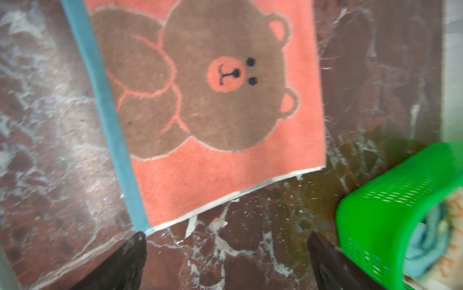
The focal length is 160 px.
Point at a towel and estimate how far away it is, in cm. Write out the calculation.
Position in the image: (213, 80)
Edges: (101, 118), (316, 49)
Span in pixels = sqrt((316 - 101)^2 + (118 - 49)^2) = 226 px
Real span ≈ 26.9 cm
Depth = focal length * real span / span in pixels = 160 * 26.9 / 226 = 19.0 cm
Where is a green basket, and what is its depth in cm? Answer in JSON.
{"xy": [380, 213], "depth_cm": 21.2}
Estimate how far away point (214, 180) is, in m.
0.187
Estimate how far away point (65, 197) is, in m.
0.147
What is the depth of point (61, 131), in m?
0.142
